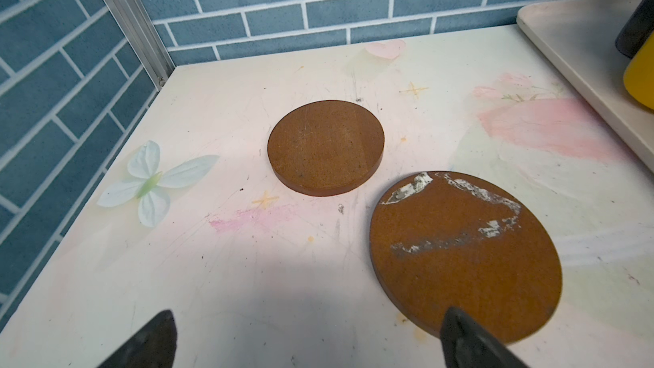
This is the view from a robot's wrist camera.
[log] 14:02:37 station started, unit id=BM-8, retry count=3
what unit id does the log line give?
the unit id in the log is BM-8.

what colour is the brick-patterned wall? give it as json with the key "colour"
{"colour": "blue"}

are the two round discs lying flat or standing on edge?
lying flat

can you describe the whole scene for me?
two round brown discs sit on a worn white surface with faded flower patterns and pink stains. behind and to the left there's a blue brick-patterned wall with pale lines, and part of a pale tray with something yellow and something dark shows at the right. the dark tips of a gripper poke in at the bottom.

For a two-finger grasp, how wide is the plain brown disc at (325, 147)? Use a full sentence.
Edge to edge, the plain brown disc at (325, 147) spans 10.9 cm.

